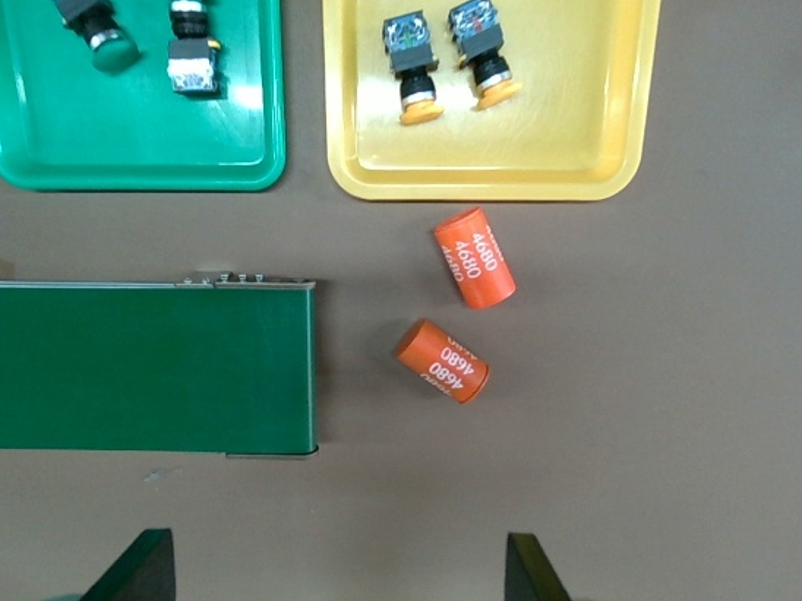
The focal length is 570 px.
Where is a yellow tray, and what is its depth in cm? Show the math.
Pixel: (565, 141)
Edges: (327, 94), (647, 94)
Apparent size = 647 - 327 = 320 px
Physical size ≈ 26.5 cm
Depth = focal length × physical size / apparent size = 570 × 26.5 / 320 = 47.2 cm
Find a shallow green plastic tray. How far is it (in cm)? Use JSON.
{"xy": [68, 126], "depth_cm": 49.3}
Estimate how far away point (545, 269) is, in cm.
53.1
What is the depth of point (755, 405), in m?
0.570
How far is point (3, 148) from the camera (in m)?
0.481
